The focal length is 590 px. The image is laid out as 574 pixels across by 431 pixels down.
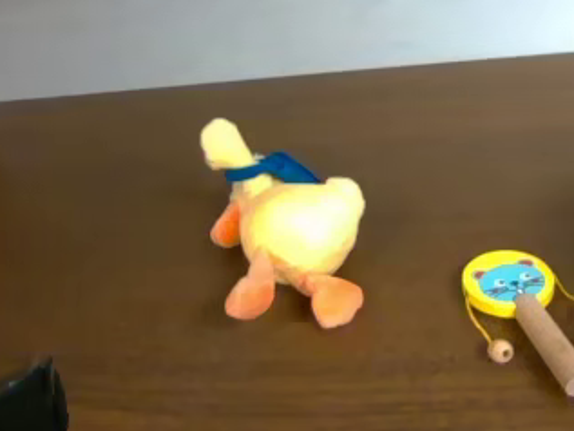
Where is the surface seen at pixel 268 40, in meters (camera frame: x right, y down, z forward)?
(-0.018, -0.186, 0.622)

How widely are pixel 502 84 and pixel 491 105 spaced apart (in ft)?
0.144

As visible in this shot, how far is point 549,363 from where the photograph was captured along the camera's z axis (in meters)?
0.275

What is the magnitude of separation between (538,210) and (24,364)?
33.3 centimetres

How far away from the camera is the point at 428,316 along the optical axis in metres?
0.327

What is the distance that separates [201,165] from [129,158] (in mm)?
81

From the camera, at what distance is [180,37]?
0.641m

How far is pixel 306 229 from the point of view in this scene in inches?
13.21

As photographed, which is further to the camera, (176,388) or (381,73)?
(381,73)

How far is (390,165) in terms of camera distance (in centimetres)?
45.7

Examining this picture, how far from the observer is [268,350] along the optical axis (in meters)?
0.332

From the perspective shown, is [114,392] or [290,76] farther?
[290,76]

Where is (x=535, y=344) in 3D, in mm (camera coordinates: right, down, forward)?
(125, 65, 287)

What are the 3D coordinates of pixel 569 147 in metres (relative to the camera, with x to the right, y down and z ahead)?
(0.217, -0.052, 0.429)

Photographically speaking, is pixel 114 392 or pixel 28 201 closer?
pixel 114 392

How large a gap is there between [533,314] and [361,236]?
13.2 cm

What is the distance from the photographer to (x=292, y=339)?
335 millimetres

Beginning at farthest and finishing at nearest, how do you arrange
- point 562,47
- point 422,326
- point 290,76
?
1. point 290,76
2. point 562,47
3. point 422,326

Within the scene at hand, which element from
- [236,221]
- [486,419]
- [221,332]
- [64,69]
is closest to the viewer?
[486,419]

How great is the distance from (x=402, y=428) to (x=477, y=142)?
26.4 centimetres

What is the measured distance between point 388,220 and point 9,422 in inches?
13.27

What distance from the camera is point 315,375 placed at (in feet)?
1.019

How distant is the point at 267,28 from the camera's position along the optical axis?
61.5 cm
